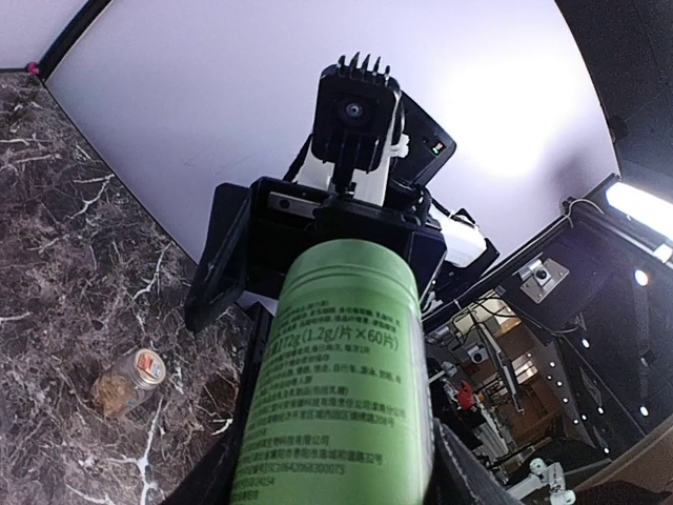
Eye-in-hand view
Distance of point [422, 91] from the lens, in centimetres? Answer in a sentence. The estimated depth of point [422, 91] from the camera is 62.7 centimetres.
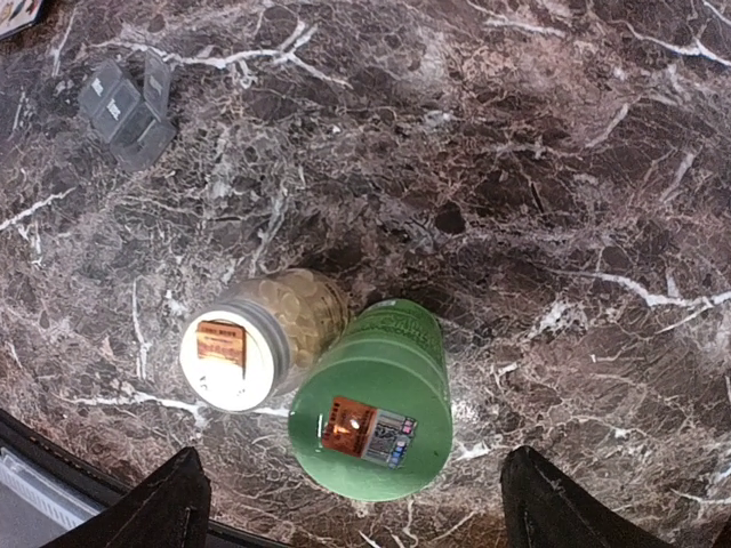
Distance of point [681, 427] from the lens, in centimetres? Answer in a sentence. The estimated depth of point [681, 427] from the camera is 18.2 centimetres.
